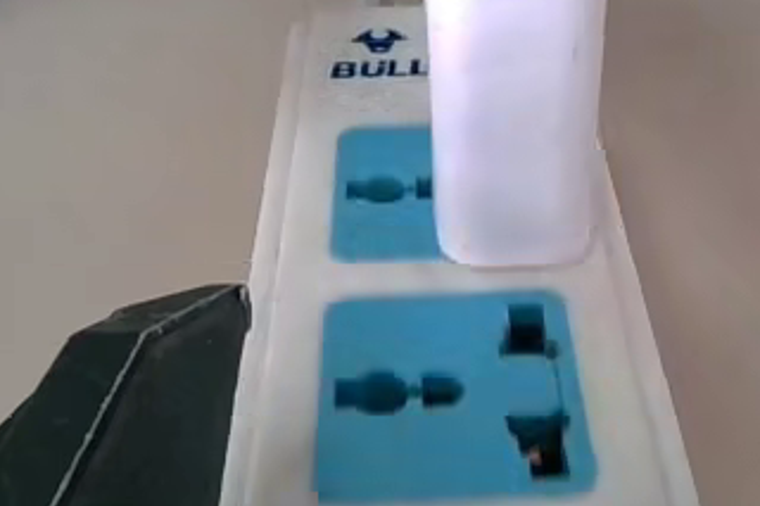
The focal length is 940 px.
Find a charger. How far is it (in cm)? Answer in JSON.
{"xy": [516, 60], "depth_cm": 12.6}
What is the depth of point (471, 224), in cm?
14.2
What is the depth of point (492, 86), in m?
0.128
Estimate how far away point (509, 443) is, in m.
0.124
